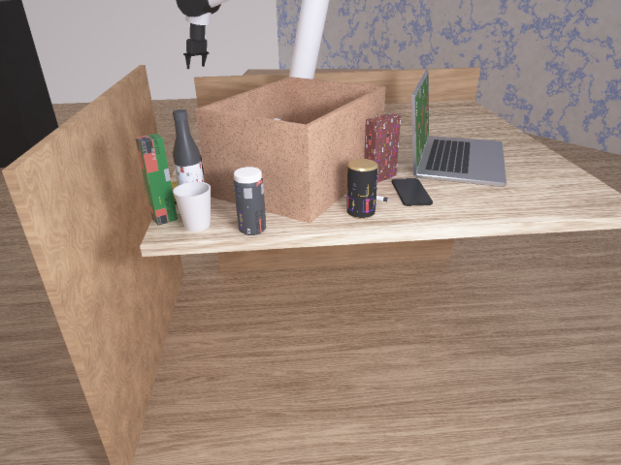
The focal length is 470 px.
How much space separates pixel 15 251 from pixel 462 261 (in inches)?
92.45

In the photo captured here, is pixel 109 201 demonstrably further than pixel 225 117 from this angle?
Yes

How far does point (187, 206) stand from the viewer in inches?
38.47

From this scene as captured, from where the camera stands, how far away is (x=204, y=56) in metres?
1.603

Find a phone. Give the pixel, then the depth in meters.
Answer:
[411,192], 1.152 meters

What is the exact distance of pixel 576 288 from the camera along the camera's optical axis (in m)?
2.123

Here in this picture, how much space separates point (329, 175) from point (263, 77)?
946mm

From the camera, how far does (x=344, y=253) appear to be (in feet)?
7.498

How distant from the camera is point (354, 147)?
1149 millimetres

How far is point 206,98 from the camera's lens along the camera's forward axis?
6.120ft

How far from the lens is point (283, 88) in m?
1.330

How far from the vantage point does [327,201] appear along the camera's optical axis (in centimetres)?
108.8

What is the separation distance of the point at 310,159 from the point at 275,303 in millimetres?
1202

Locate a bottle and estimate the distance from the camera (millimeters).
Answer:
(185, 151), 1027 millimeters

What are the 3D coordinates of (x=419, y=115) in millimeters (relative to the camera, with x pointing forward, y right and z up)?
(1254, 294, 315)

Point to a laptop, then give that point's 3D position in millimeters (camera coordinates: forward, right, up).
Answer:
[452,151], at (1385, 423, 241)

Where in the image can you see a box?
(383,143)

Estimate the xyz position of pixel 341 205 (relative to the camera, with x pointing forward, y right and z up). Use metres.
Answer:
(1.112, 0.073, 0.064)

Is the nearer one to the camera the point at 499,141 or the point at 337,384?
the point at 499,141

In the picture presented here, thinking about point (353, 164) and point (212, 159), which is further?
point (212, 159)

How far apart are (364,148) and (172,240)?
1.762 feet
